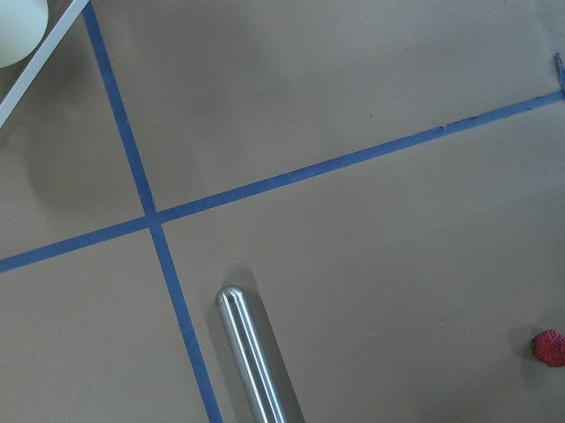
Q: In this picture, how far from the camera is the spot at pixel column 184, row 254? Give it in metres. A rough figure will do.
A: 0.33 metres.
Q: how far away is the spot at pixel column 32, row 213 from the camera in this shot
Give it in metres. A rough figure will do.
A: 0.32 metres.
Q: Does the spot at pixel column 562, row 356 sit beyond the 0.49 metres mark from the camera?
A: No.
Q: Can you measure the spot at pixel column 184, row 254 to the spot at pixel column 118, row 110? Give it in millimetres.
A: 129 millimetres.
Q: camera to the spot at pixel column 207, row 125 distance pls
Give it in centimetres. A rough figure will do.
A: 34 centimetres.
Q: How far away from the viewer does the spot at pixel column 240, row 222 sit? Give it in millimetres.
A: 341 millimetres.
